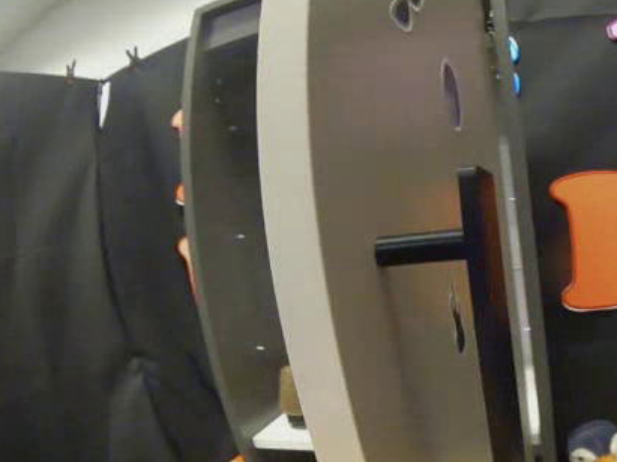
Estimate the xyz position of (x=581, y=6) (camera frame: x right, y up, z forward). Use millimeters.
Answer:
(439, 503, 725)

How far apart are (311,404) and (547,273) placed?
710mm

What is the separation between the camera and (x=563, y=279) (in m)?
0.711

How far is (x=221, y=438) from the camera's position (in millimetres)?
1065

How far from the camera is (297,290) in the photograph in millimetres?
128

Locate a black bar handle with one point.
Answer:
(484, 344)

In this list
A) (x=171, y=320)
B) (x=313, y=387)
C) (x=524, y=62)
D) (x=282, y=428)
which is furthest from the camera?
(x=171, y=320)

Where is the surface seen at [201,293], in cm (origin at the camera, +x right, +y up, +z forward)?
(-12.9, -7.7, 57.0)

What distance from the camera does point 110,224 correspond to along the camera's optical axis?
1.234 meters

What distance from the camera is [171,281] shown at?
3.659 feet

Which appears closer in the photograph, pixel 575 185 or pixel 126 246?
pixel 575 185

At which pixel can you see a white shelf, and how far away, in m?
(282, 434), 0.547 m

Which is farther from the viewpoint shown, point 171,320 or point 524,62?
point 171,320

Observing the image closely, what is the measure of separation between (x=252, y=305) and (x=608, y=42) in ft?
2.489

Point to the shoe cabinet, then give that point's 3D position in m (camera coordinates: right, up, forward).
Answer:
[218,254], at (-0.113, -0.029, 0.605)

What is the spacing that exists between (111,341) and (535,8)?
1.262 metres

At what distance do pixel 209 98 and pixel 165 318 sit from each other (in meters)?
0.687

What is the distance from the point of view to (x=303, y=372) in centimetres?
12.9

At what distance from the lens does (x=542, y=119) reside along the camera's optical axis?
73.4 cm

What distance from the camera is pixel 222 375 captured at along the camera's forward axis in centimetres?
55.9
